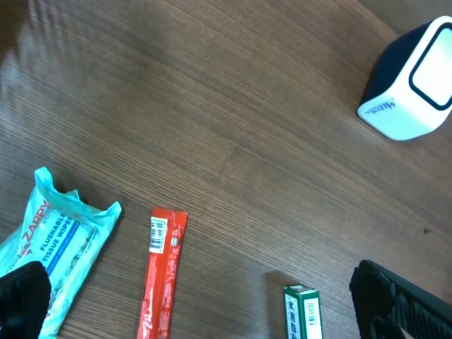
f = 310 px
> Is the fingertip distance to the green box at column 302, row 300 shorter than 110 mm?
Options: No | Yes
No
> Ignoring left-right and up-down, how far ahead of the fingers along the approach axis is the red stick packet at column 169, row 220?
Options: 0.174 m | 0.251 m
0.174 m
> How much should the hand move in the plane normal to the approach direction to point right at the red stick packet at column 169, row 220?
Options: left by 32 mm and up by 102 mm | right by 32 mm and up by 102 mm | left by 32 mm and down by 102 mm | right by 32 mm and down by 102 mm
left by 32 mm and down by 102 mm
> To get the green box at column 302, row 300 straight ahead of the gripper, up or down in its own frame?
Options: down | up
down
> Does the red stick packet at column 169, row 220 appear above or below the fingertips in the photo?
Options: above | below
above
